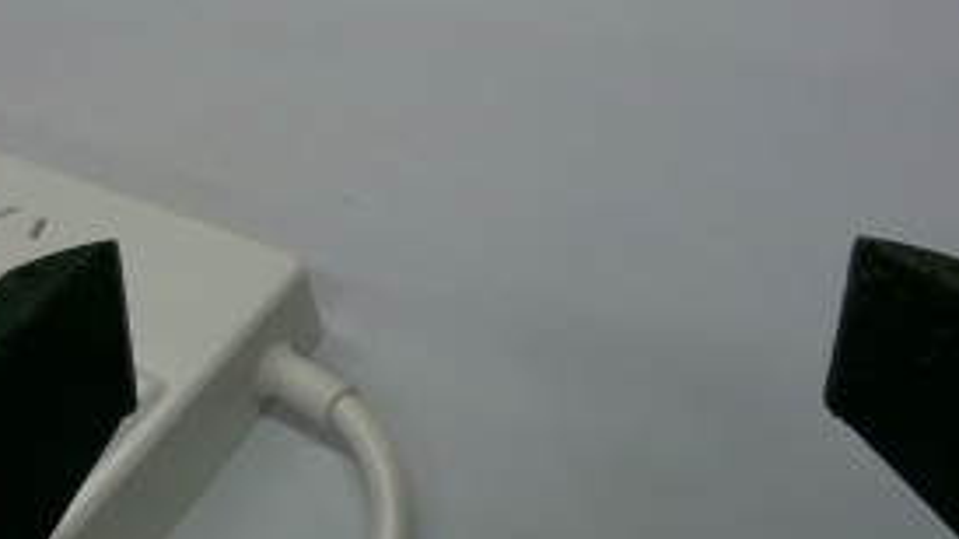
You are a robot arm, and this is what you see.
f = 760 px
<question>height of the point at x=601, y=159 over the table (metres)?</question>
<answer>0.000 m.</answer>
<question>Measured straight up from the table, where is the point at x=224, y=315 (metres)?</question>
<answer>0.025 m.</answer>
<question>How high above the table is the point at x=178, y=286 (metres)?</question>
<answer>0.025 m.</answer>
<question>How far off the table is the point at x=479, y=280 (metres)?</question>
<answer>0.000 m.</answer>
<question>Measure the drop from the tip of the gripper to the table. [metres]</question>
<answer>0.065 m.</answer>
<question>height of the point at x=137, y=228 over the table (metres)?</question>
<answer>0.024 m.</answer>
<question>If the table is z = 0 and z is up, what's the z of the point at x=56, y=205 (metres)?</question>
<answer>0.024 m.</answer>
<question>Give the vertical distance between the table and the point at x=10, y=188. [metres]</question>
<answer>0.025 m.</answer>
